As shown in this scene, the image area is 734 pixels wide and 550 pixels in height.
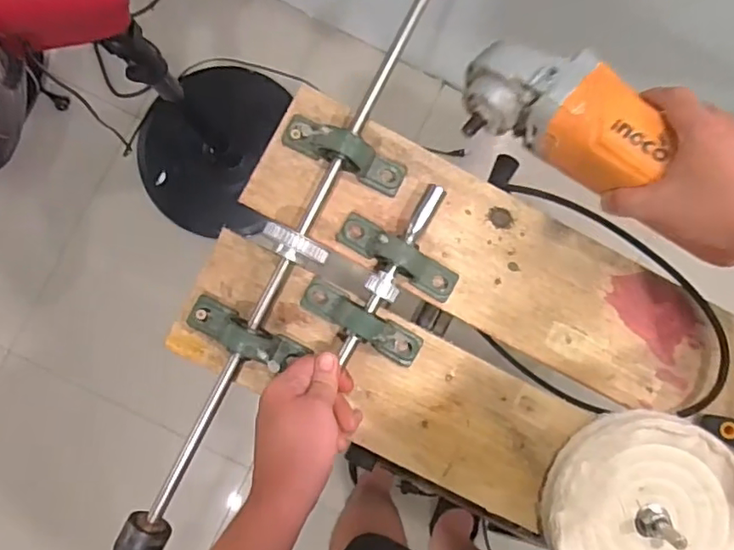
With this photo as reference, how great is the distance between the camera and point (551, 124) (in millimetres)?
504

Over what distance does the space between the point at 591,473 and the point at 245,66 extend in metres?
1.173

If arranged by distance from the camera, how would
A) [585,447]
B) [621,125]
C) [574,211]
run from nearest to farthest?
[621,125] < [585,447] < [574,211]

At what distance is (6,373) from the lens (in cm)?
135.0

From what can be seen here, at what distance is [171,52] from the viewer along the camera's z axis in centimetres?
133.5

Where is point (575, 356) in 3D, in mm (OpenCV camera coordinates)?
(207, 82, 582)

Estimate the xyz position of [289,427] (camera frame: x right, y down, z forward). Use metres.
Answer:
(-0.063, 0.123, 0.470)

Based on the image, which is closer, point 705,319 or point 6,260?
point 705,319

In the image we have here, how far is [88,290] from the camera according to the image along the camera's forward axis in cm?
136.2

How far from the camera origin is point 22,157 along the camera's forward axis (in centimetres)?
129.6

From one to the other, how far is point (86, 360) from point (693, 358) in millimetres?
1294

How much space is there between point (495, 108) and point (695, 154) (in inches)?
6.67

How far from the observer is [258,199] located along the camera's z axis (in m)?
0.576

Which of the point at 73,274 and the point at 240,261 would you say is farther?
the point at 73,274

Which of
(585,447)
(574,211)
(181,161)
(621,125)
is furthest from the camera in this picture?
(181,161)

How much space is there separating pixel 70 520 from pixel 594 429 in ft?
4.577

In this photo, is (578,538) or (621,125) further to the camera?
(578,538)

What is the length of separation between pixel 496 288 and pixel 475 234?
0.057 meters

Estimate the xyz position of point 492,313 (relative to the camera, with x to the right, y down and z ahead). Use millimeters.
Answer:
(124, 38, 580)

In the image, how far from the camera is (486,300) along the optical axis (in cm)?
58.2

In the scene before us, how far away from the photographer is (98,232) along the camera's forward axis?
4.390ft

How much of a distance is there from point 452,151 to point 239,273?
0.866 metres

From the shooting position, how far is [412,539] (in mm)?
1292
